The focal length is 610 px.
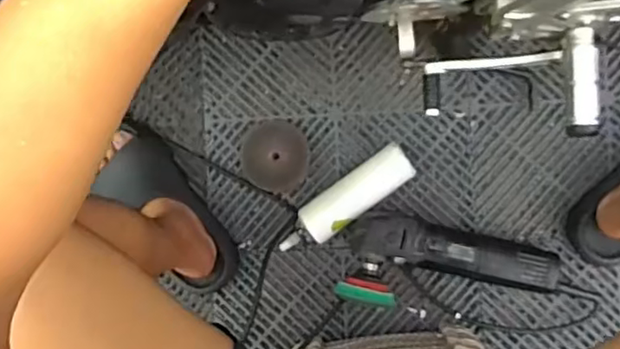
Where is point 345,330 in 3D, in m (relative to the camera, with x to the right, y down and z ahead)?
(0.054, 0.229, 0.904)

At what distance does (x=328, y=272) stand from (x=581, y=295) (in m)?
0.362

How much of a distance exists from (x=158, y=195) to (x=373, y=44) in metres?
0.379

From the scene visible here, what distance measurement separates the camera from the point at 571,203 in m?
0.862

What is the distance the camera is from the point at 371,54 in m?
0.900

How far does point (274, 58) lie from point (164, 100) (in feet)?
0.590

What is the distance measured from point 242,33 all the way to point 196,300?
0.488m

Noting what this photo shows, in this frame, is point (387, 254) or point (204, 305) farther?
point (204, 305)

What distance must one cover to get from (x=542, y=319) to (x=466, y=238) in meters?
0.177

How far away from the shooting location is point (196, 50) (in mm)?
941

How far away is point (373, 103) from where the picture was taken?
90.3 cm

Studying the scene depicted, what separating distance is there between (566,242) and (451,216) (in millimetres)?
168

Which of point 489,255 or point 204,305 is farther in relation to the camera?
point 204,305

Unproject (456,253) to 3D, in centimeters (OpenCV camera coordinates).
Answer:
(19.7, 10.5, 81.2)

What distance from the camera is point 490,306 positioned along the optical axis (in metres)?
0.883

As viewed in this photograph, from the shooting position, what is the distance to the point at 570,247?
0.866 metres

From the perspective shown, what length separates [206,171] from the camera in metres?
0.929

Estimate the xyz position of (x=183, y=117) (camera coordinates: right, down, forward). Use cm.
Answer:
(-19.1, -8.7, 93.8)

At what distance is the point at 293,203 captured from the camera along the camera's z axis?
0.911 meters

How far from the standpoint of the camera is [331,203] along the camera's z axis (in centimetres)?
85.3
